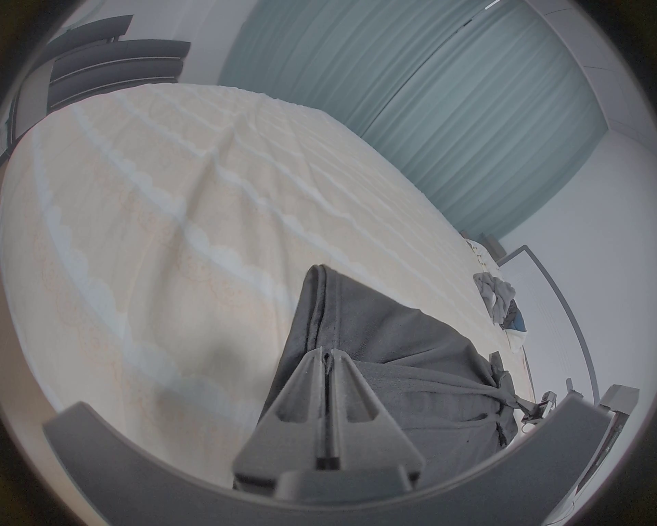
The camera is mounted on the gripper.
Is pixel (263,129) at less than 50 centimeters from the camera? Format: JSON
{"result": true}
Please compare pixel (466,211) and pixel (454,167) and say which is nearer to the camera. Format: JSON
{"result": "pixel (454,167)"}
Pick the farther one: pixel (424,233) or pixel (401,149). Format: JSON
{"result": "pixel (401,149)"}
Pixel (330,317) or pixel (424,186): which one is farther away from the camera? Format: JSON
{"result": "pixel (424,186)"}
How distant is pixel (424,233) from pixel (330,317)? Measure in cm. No need to be exact. Format: JSON
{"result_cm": 42}
Pixel (466,211) and pixel (454,167): distance? Measure in cm. No need to be exact. Format: JSON
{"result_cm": 45}
Quick check: how far is pixel (263,129) from pixel (401,149)? Measure in cm. No need to be exact. Format: JSON
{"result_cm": 140}
